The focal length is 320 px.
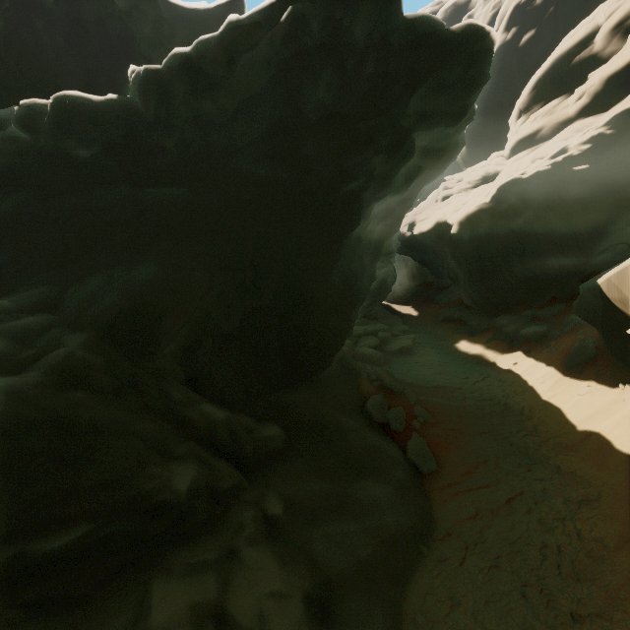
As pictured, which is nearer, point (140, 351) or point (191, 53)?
point (140, 351)

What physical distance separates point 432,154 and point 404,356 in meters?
12.1

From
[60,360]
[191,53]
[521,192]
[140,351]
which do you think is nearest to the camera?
[60,360]

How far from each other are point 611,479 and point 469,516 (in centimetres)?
476

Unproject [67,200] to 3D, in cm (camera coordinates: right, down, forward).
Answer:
(-928, -430, 1181)

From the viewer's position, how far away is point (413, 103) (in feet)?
39.2

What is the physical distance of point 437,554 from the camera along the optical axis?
8.66m

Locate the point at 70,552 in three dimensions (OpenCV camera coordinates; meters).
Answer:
(-4.50, 4.38, 5.80)

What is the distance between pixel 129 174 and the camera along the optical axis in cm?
1359

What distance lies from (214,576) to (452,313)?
30215 millimetres

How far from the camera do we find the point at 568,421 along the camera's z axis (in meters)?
13.0

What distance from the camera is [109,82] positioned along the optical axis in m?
33.3

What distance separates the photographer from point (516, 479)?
1071cm

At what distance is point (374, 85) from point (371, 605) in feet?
50.3

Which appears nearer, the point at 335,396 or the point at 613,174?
the point at 335,396

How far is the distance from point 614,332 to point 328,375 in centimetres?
1232

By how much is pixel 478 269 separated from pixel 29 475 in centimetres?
2829

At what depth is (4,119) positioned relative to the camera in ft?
51.7

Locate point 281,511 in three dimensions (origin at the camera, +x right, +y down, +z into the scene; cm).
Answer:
(-93, 537, 862)

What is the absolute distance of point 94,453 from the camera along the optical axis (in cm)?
695

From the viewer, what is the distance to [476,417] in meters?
14.3

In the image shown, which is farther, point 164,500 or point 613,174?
point 613,174

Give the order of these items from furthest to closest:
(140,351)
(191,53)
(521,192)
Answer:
(521,192) → (191,53) → (140,351)
